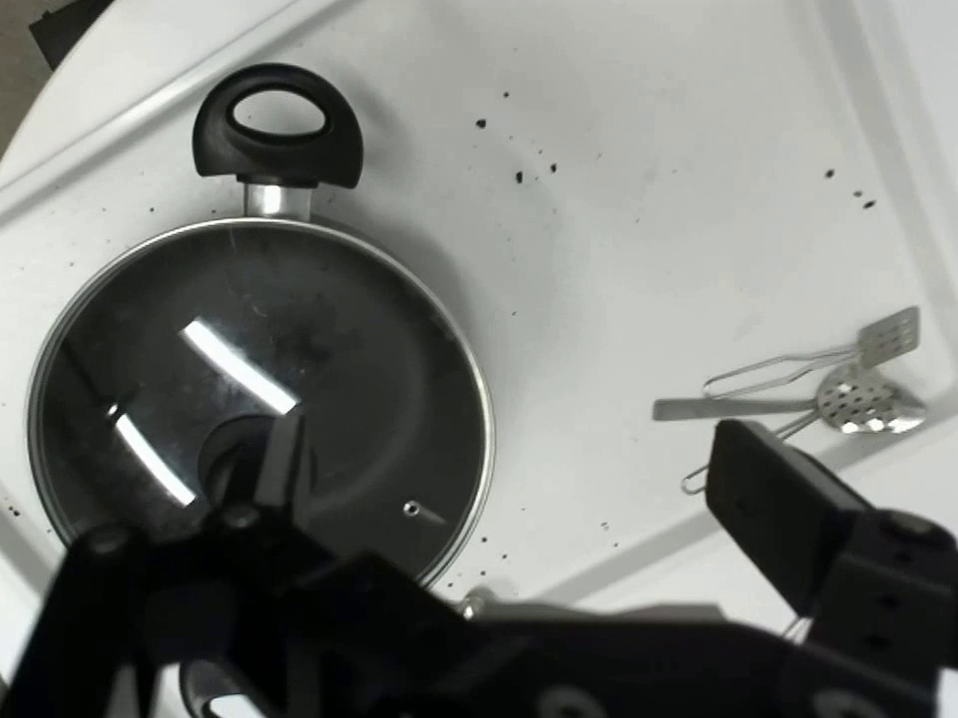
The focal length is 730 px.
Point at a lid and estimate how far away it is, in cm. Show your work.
Position in the image: (253, 317)
Endpoints: (40, 365), (488, 414)
Span in pixels = √((488 - 40)² + (414 - 365)²) = 451 px
Real span ≈ 26.0 cm
Distance from the camera = focal length · real span / span in pixels = 730 · 26.0 / 451 = 42.1 cm
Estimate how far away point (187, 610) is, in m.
0.113
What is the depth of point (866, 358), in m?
0.513
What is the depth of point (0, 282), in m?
0.487
